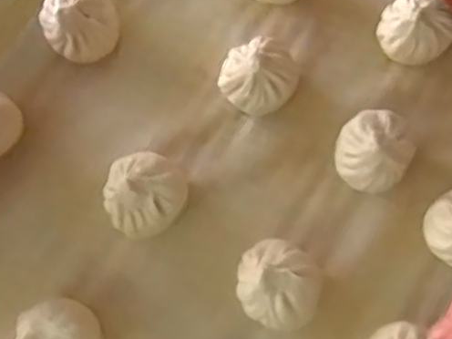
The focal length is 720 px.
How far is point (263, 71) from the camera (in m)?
0.477
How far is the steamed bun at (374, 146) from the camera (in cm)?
47.9
